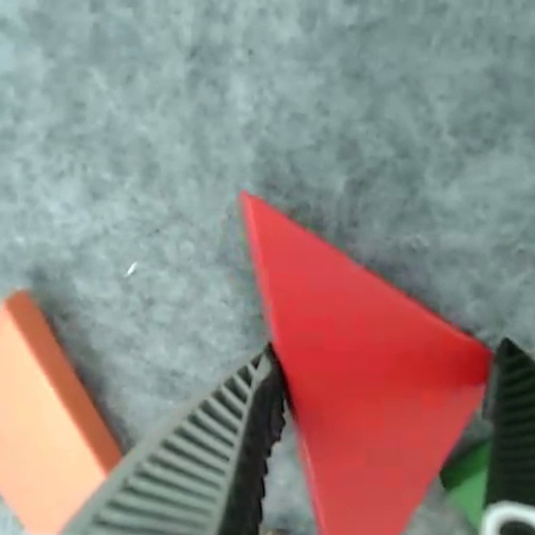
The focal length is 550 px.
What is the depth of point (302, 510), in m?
0.138
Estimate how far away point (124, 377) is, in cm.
12.2
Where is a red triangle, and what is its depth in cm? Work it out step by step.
Pixel: (386, 383)
Edge pixels: (290, 392), (483, 346)
Apparent size = sqrt((483 - 290)^2 + (392 - 346)^2) = 198 px
Actual size: about 4.2 cm
Depth = focal length * actual size / apparent size = 550 * 4.2 / 198 = 11.7 cm
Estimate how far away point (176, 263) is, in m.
0.114
